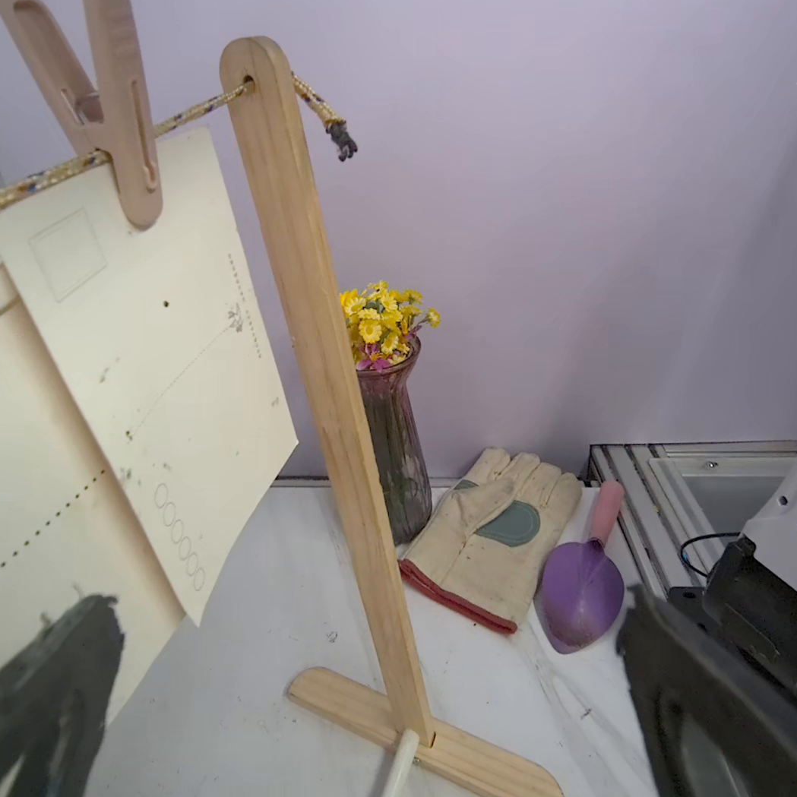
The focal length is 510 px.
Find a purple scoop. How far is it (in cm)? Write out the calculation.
Pixel: (579, 596)
Edge pixels: (544, 567), (616, 566)
Size in the image = √((616 − 544)² + (567 − 566)²) = 72 px
Physical size ≈ 6.9 cm
Depth = focal length × physical size / size in the image = 510 × 6.9 / 72 = 48.9 cm
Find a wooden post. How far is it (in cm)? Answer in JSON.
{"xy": [457, 754], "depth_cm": 38.7}
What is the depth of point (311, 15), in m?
0.516
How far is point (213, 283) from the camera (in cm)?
21.2
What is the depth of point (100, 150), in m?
0.159
